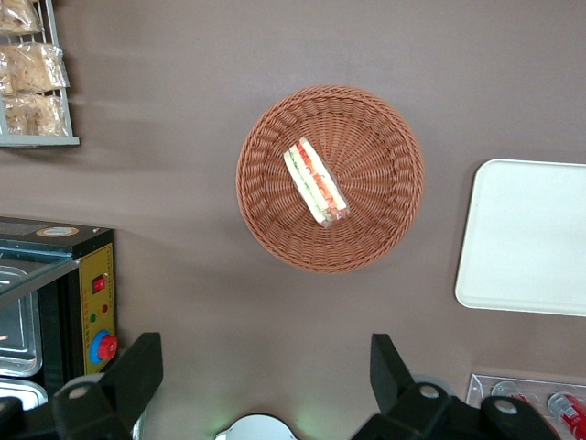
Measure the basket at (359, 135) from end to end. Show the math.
True size ~ 29.0 cm
Edge pixels: (236, 179), (423, 179)
Size in pixels = 423 - 236 = 187 px
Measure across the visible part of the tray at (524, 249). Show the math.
True size ~ 26.6 cm
Edge pixels: (519, 310), (530, 161)
Size in pixels = sqrt((530 - 519)**2 + (310 - 161)**2) = 149 px
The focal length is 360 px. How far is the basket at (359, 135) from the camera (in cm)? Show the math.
Depth = focal length * true size / size in pixels = 360 * 29.0 / 187 = 55.8 cm
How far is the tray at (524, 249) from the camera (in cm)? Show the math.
Depth = focal length * true size / size in pixels = 360 * 26.6 / 149 = 64.3 cm
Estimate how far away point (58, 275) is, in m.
0.51
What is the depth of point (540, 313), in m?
0.64
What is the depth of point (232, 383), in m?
0.71
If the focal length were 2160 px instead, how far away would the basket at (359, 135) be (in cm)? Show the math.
Depth = focal length * true size / size in pixels = 2160 * 29.0 / 187 = 335.0 cm
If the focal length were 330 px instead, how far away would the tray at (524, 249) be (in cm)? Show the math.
Depth = focal length * true size / size in pixels = 330 * 26.6 / 149 = 58.9 cm
